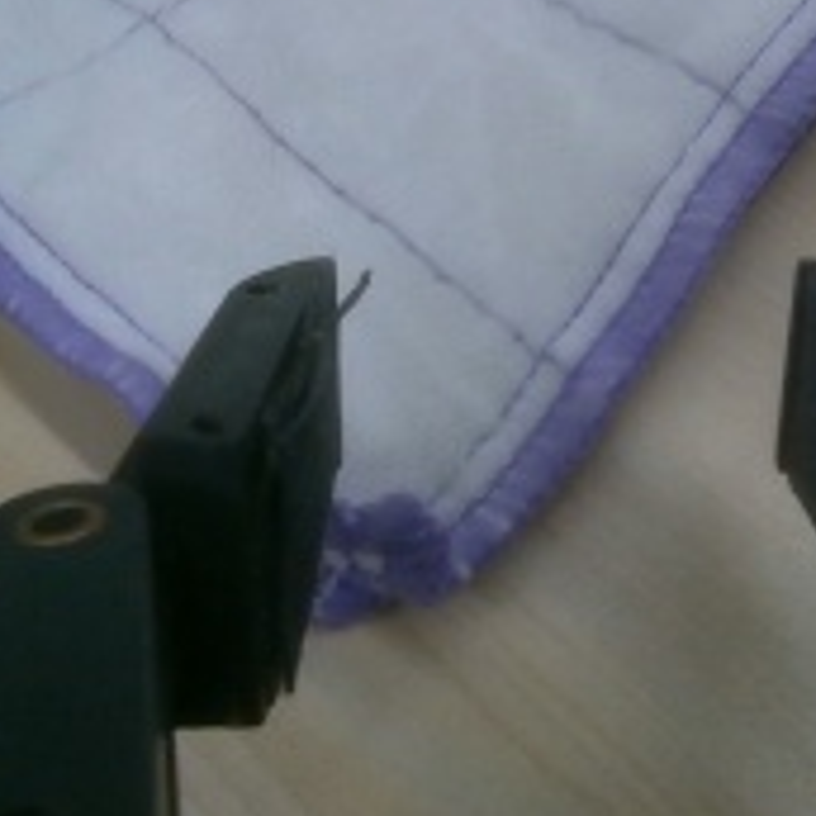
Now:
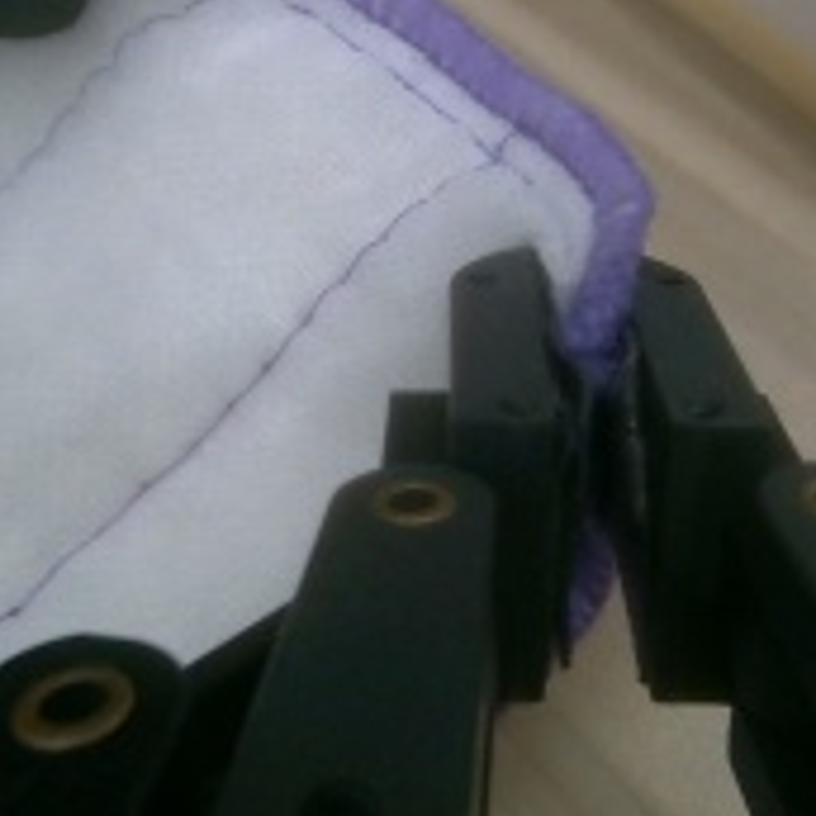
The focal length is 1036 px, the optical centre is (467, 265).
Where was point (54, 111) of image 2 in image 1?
out of view
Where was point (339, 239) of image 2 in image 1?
out of view
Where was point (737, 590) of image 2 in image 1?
on the gripper
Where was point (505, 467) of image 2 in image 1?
on the gripper
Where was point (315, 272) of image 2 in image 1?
out of view
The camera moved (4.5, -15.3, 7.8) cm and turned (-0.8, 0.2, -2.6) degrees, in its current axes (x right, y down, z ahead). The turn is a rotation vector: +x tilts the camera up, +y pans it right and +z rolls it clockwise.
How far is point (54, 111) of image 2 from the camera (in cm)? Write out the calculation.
Match in image 1: out of view, so can't triangulate
Depth ≈ 12.3 cm
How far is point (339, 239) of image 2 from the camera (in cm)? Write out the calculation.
Match in image 1: out of view, so can't triangulate
Depth ≈ 10.7 cm
